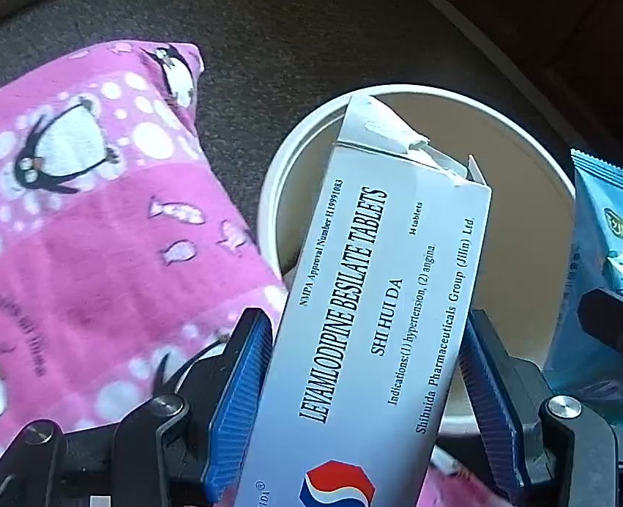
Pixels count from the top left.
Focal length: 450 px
The range from the camera to pixel <162, 31> is 91.1 cm.
Seen from the camera, pixel <427, 171> lies at a depth of 11.7 cm.
Out of pixel <251, 174> and pixel <43, 134>, the one further from the camera is pixel <251, 174>.
From the viewpoint of this photo, pixel <270, 409> is 10.4 cm away.
Pixel <444, 333> appears at a camera distance of 10.8 cm.
